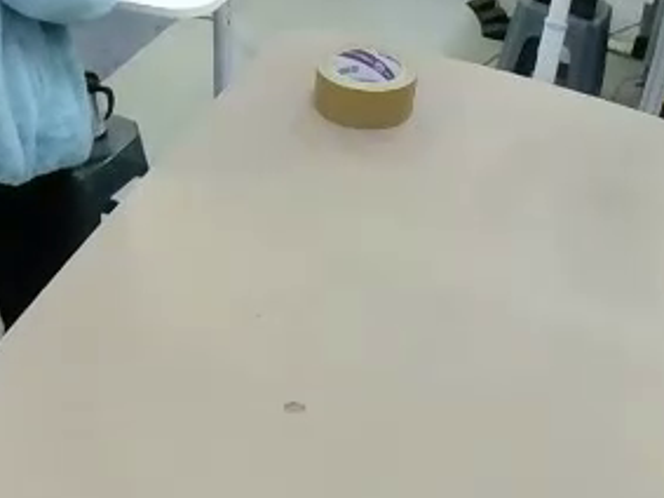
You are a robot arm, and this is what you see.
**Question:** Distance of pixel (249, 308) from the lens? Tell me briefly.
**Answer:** Close to 685 millimeters.

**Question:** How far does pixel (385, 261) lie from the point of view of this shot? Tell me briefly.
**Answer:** I'd estimate 744 millimeters.

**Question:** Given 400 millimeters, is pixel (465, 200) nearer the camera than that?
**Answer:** No

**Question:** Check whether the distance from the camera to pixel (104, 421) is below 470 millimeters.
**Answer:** No

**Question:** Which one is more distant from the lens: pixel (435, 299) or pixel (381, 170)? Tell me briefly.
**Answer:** Pixel (381, 170) is the more distant one.

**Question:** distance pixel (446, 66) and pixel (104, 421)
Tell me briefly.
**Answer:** It's about 634 millimeters.

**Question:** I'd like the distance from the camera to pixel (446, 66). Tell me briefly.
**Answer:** About 1023 millimeters.

